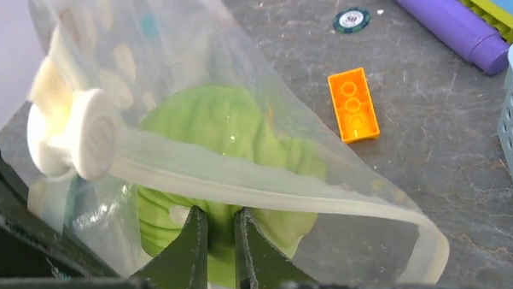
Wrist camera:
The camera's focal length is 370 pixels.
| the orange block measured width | 3.3 cm. |
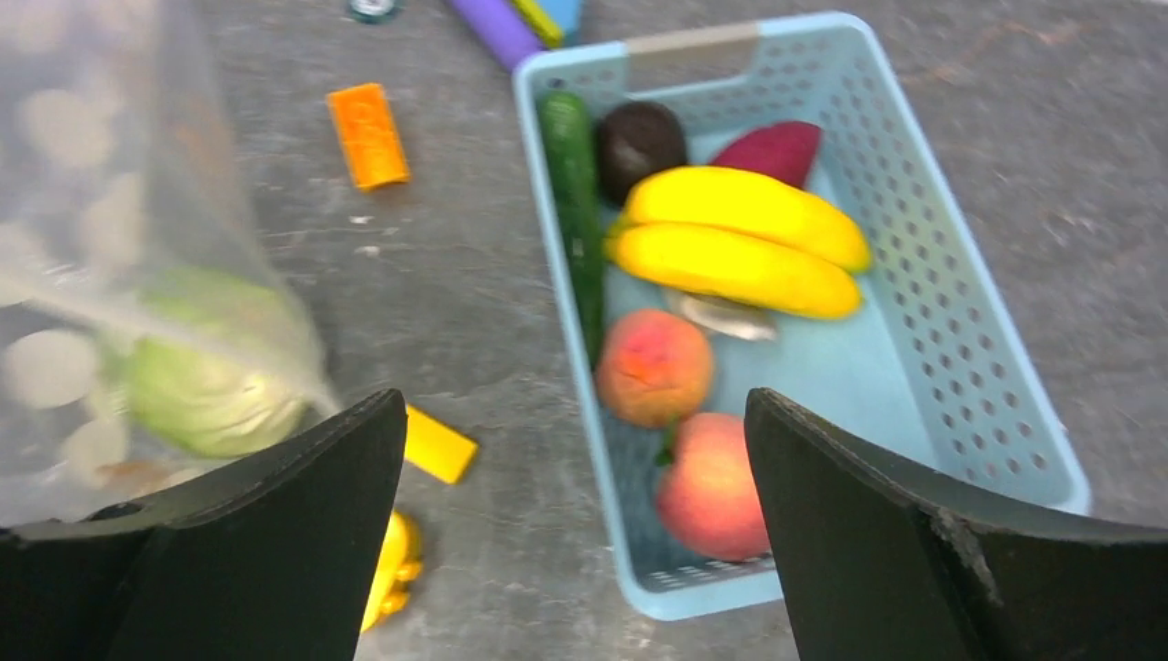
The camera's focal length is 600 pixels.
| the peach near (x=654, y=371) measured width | 5.8 cm. |
